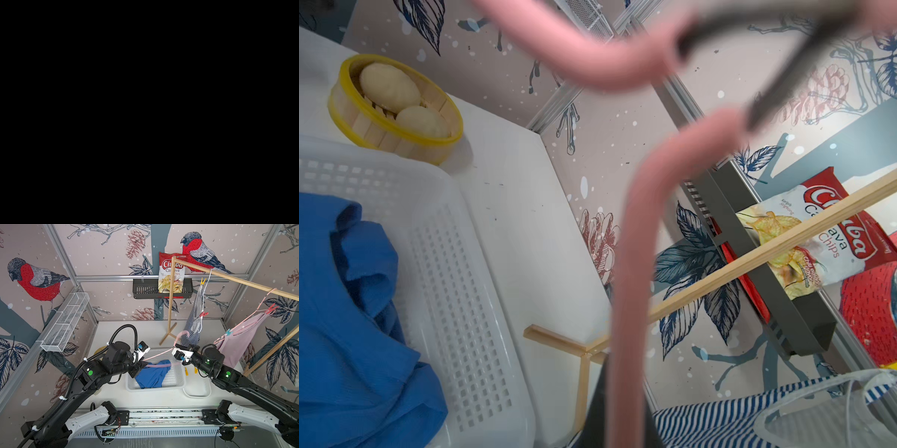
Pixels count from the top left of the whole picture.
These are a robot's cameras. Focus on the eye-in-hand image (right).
Can you tell how far the point at [605, 240] is from the camera?
a. 51.2 in b. 29.1 in c. 16.5 in d. 90.0 in
=> b
Can you tell how far the point at [560, 378] is from the camera?
a. 35.3 in b. 17.8 in c. 25.1 in
=> b
Can you tell how far the point at [689, 358] is from the camera?
a. 24.2 in b. 12.4 in
=> a
Can you tell how far the point at [706, 111] is from the camera?
a. 9.0 in b. 23.5 in c. 14.6 in d. 37.9 in
=> b
Can you tell how far the point at [470, 18] is from the camera?
a. 36.2 in b. 58.5 in c. 22.4 in d. 94.4 in
=> c
Can you tell how far the point at [800, 216] is from the camera?
a. 32.8 in b. 16.3 in c. 23.1 in
=> b
